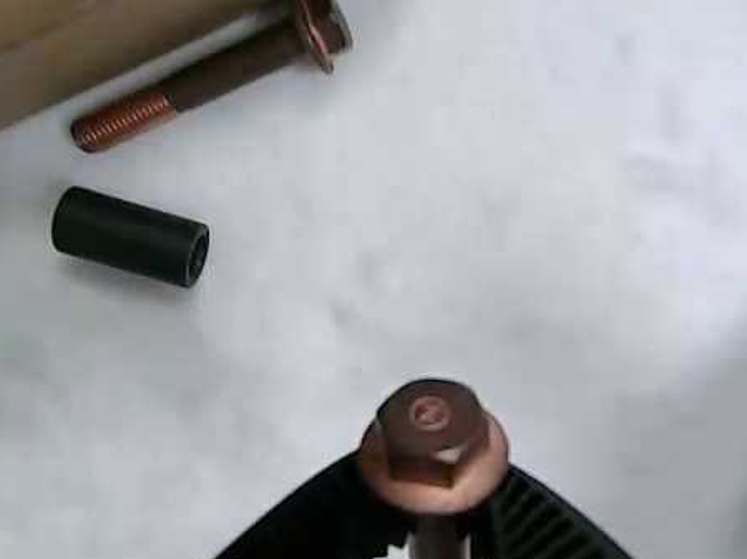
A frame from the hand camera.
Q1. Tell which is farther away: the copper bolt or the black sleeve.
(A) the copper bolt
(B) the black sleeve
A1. B

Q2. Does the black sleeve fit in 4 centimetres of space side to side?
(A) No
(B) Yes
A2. B

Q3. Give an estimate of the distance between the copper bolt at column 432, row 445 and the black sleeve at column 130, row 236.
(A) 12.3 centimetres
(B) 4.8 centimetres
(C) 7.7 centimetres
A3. A

